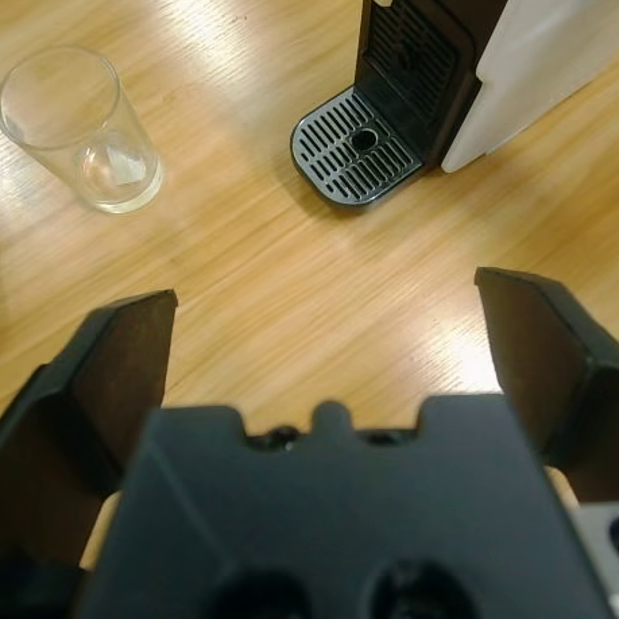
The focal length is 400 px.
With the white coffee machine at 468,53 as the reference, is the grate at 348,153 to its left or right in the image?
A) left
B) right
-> A) left
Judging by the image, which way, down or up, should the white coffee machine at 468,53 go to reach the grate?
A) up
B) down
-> B) down
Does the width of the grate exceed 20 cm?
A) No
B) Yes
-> A) No
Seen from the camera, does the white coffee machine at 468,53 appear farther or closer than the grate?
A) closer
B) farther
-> A) closer
